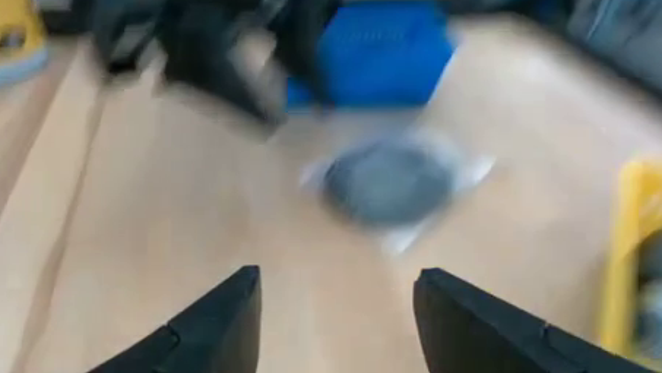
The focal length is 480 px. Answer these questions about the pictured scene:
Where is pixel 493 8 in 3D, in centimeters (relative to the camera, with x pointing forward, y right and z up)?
(62.2, 19.9, 22.0)

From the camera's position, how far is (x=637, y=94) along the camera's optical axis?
0.474m

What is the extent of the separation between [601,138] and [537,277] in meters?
0.189

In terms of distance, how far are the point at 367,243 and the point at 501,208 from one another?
0.099 m

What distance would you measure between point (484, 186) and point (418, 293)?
255 millimetres

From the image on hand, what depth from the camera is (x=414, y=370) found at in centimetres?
22.3

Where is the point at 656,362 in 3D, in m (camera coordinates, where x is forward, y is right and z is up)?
(0.203, 0.132, -0.071)

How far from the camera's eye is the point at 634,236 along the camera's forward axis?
24.2cm

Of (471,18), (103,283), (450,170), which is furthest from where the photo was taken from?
(471,18)

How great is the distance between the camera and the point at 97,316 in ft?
0.754

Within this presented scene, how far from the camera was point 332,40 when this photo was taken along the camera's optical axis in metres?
0.471

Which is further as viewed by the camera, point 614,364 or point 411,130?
point 411,130

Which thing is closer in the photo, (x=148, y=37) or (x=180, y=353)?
(x=180, y=353)

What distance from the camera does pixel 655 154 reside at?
0.395 m

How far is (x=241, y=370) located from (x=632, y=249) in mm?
219

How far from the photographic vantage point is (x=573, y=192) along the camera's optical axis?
1.132ft

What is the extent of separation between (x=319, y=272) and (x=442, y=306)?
0.586 ft

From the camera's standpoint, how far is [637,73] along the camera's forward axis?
479 millimetres

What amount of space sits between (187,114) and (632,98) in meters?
0.407

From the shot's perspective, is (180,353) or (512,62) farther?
(512,62)

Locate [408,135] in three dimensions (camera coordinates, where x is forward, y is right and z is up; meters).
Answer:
(0.393, 0.061, 0.040)

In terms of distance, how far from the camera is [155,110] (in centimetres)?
39.8

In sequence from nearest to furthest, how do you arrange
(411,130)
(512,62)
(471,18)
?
(411,130), (512,62), (471,18)
